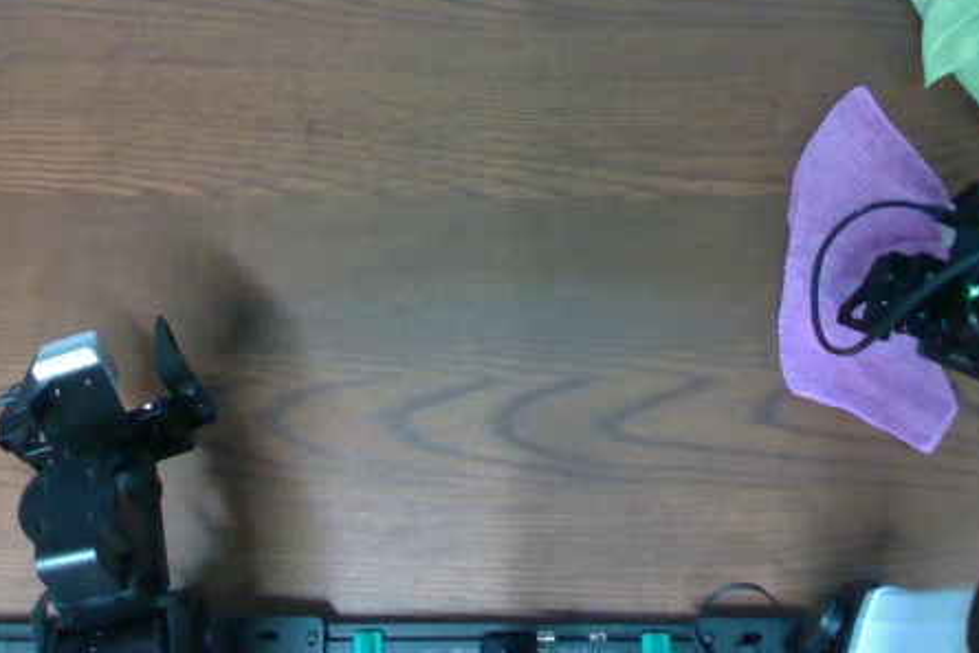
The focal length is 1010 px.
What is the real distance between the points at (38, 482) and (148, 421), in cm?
10.8
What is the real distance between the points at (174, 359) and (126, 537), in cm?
14.7
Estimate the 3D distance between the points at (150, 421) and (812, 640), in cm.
49.0
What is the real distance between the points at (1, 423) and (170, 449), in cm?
11.5
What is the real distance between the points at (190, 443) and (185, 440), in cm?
0.5
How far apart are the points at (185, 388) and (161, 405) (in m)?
0.032
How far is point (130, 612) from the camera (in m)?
0.628
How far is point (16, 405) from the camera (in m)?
0.705
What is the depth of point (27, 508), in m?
0.583
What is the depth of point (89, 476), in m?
0.594
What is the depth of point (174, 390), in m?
0.722
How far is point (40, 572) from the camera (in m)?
0.562
